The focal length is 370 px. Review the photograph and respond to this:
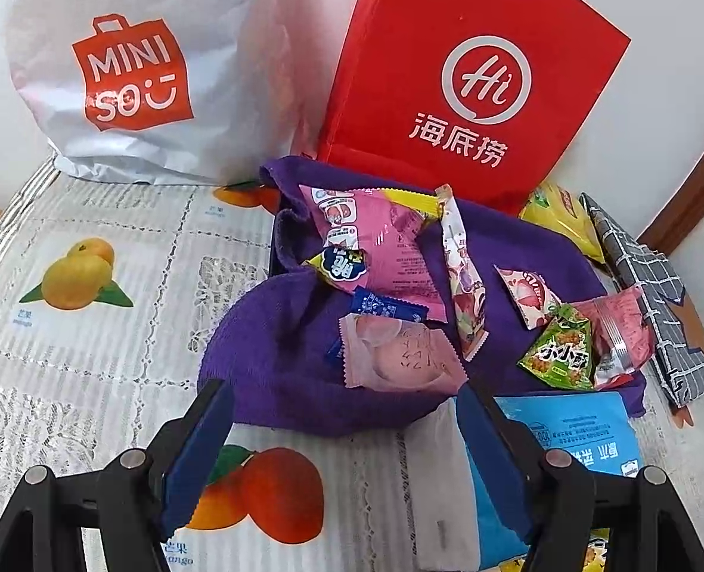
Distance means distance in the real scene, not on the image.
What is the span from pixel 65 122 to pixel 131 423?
0.24 metres

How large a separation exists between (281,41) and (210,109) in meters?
0.08

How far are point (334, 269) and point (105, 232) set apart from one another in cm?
17.7

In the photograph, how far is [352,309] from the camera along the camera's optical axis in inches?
8.97

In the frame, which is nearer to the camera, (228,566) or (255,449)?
(228,566)

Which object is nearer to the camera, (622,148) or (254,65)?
(254,65)

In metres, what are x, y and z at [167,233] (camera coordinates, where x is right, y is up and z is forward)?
(-0.138, 0.040, 0.248)

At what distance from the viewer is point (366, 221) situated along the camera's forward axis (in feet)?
0.73

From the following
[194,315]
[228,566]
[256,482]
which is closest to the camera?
[228,566]

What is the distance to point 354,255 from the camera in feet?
0.74

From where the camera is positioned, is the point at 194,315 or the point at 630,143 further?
the point at 630,143

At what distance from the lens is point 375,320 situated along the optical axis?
20.1 cm

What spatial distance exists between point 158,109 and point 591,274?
44.6 cm

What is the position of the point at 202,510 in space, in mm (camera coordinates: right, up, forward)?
(-72, -109, 143)

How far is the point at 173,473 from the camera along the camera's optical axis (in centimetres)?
6.5

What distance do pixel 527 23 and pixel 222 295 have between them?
1.039ft

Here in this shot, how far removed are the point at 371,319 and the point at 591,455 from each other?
0.501ft

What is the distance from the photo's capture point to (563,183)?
0.49 m

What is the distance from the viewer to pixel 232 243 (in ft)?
0.86

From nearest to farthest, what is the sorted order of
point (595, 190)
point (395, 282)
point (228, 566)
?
point (228, 566)
point (395, 282)
point (595, 190)

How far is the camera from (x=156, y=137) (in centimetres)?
23.6

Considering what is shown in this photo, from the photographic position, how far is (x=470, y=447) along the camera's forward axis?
0.10 m

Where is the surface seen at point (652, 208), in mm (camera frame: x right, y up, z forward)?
(591, 153, 530)
